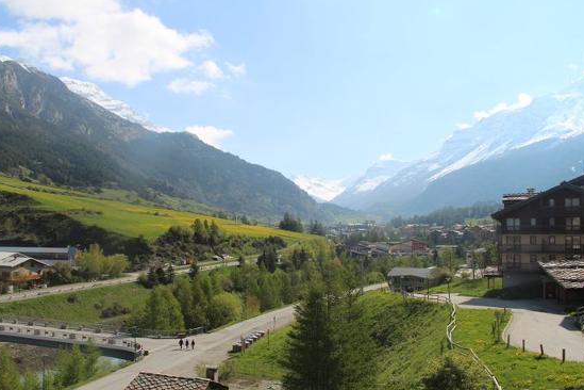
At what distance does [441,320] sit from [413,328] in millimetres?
3871

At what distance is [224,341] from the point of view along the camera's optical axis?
220 ft

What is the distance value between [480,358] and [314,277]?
37.8 ft

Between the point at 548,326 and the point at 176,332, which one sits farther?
the point at 176,332

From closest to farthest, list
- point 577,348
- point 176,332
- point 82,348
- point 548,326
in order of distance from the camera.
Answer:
point 577,348 → point 548,326 → point 82,348 → point 176,332

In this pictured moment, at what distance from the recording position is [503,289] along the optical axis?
215 ft

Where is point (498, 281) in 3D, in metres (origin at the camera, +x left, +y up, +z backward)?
(-29.23, -12.34, -76.67)

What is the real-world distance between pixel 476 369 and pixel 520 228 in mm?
55101

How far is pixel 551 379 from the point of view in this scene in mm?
23951

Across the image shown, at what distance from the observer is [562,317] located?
42.9 m

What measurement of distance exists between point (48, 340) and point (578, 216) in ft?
221

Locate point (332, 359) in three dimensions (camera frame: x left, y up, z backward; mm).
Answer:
(-2382, -9724, -31510)

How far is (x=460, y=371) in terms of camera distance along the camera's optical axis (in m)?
20.3

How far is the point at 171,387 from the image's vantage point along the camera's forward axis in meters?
36.3

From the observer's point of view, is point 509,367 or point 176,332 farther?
point 176,332

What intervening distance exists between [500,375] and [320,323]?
1065 cm

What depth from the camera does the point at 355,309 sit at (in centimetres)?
4123

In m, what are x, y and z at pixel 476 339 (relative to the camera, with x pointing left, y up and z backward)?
(-11.80, -9.27, -34.57)

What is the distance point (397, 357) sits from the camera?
4184cm

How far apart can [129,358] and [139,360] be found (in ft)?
9.23

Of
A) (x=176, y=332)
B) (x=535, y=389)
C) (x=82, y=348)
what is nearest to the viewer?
(x=535, y=389)

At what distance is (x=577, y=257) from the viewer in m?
65.4
